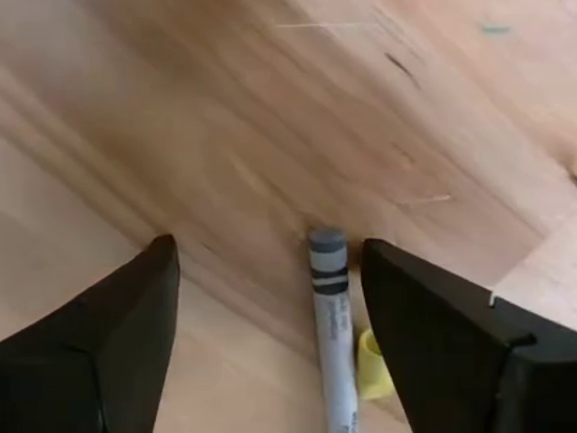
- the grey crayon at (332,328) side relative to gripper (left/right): Right.
